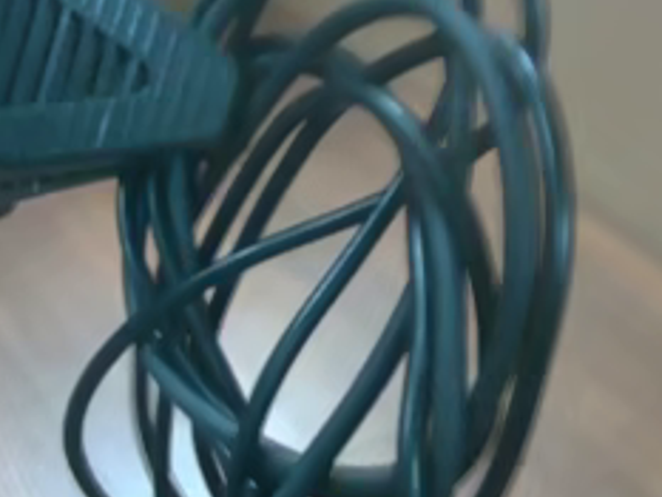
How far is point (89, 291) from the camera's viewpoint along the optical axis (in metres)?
0.73

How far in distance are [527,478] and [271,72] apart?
0.49m

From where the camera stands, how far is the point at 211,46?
156 millimetres

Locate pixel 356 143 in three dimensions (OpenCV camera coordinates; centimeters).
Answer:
(2.6, -10.0, 88.2)

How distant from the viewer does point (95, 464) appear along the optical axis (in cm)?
60.6

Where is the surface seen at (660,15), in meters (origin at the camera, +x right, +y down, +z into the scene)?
(0.248, -0.175, 0.673)

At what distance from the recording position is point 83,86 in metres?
0.16

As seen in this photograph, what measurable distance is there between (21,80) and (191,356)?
55mm

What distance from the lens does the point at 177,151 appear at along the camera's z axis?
0.516 feet

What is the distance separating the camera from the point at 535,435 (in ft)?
2.02

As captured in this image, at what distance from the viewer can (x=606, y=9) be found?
713 millimetres

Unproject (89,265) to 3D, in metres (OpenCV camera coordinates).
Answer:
(-0.191, 0.014, 0.753)

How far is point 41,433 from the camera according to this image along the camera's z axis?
0.63 m

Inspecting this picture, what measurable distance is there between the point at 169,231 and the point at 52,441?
50.2 centimetres

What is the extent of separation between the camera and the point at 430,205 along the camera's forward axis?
0.442 ft
